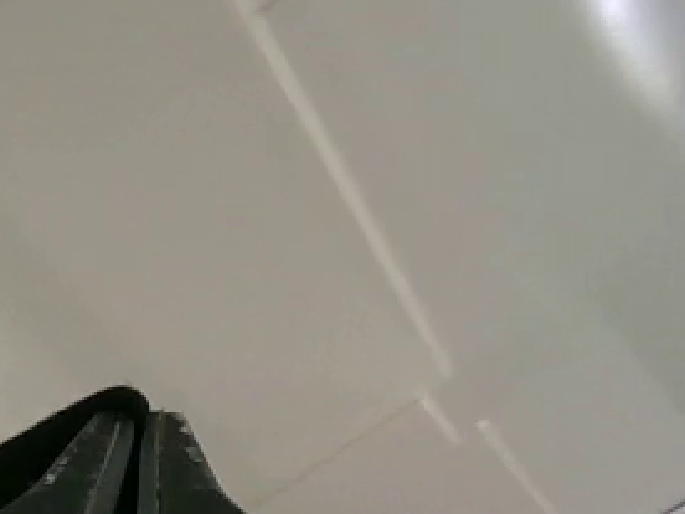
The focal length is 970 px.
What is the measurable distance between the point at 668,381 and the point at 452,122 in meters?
0.60

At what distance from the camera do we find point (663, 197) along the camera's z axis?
110.9 centimetres

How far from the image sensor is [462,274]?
3.360 feet

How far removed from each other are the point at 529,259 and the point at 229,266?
347 mm

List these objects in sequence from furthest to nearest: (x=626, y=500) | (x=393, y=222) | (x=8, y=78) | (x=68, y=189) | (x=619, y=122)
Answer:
(x=626, y=500) > (x=619, y=122) > (x=393, y=222) > (x=68, y=189) > (x=8, y=78)

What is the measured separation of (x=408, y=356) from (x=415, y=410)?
8.3 centimetres

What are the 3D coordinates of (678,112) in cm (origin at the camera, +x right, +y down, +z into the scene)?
(32.6, -14.0, 104.1)

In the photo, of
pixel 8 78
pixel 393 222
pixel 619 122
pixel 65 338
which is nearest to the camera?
pixel 8 78

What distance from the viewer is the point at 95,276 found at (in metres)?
0.81

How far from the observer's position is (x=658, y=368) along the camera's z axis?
1305 millimetres

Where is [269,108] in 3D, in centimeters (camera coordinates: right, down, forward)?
(-6.1, -12.0, 79.4)

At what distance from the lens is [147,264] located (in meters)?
0.83

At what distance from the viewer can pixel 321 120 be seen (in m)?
0.83

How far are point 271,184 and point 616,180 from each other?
0.40 m

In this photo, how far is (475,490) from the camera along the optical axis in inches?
47.93

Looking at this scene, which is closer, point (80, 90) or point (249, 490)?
point (80, 90)

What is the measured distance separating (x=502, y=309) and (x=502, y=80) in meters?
0.28

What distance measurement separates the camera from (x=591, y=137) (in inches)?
39.49

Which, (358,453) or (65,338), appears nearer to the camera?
(65,338)

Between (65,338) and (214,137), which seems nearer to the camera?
(214,137)

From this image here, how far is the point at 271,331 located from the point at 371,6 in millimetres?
325

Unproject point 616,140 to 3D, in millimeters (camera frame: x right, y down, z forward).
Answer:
(263, -112, 1021)

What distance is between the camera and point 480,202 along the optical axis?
979mm
